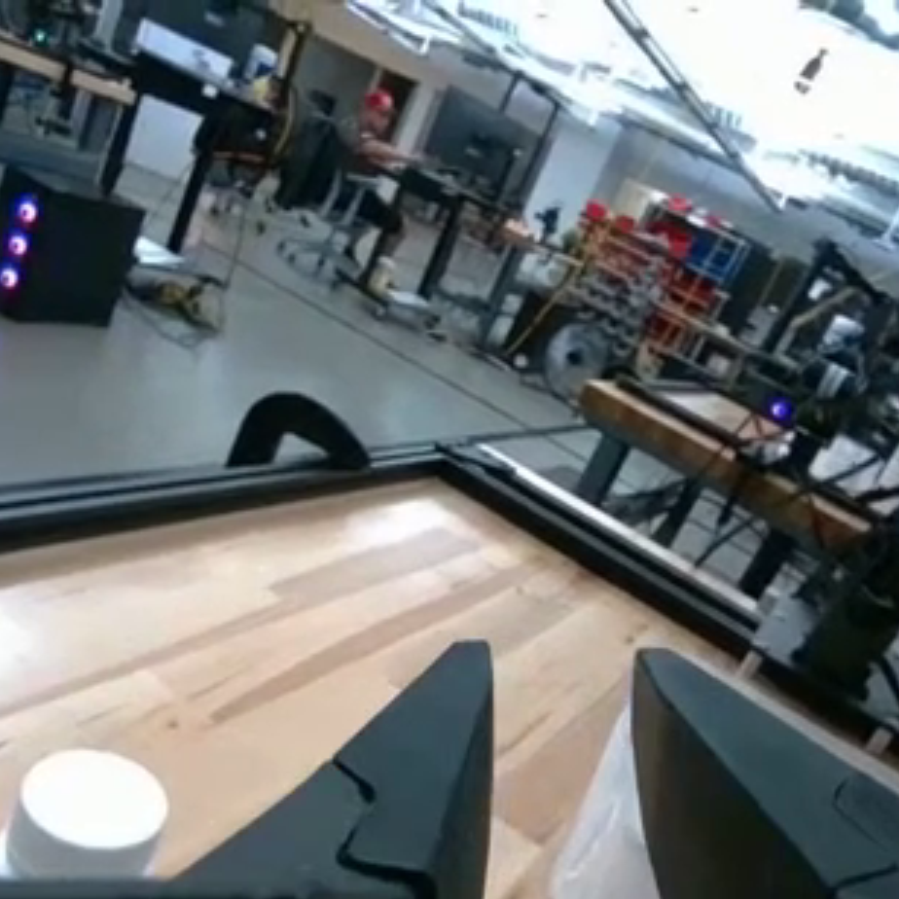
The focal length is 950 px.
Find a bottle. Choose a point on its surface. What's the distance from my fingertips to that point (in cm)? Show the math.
Where the fingertips would meet: at (575, 698), depth ≈ 11.0 cm
Bottle: at (83, 833), depth ≈ 23.3 cm
Forward = object depth - fingertip depth = 23.3 - 11.0 = 12.3 cm
Right of the fingertips ≈ -11.0 cm
Down from the fingertips ≈ 5.5 cm
Straight-line distance = sqrt(forward^2 + right^2 + down^2) = sqrt(12.3^2 + (-11.0)^2 + 5.5^2) = 17.4 cm
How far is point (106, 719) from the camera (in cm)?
39.2
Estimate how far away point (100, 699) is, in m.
0.40
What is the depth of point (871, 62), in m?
4.30
